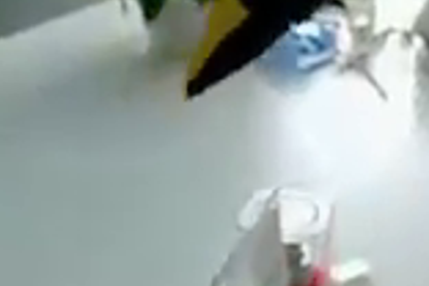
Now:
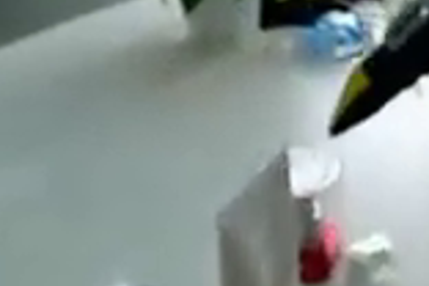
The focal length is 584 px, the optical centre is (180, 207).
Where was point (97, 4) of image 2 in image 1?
[55, 13]
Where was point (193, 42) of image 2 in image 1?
[155, 54]
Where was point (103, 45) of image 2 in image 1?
[62, 56]
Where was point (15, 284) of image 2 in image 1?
out of view
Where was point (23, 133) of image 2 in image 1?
out of view
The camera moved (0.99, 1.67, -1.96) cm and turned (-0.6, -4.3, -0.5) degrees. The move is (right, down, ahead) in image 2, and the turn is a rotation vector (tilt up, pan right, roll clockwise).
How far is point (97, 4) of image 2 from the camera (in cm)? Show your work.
In image 1: (55, 13)
Lens distortion: too large to triangulate
Depth: about 265.3 cm
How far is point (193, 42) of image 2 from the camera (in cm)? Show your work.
In image 1: (155, 54)
Lens distortion: too large to triangulate
Depth: about 112.5 cm
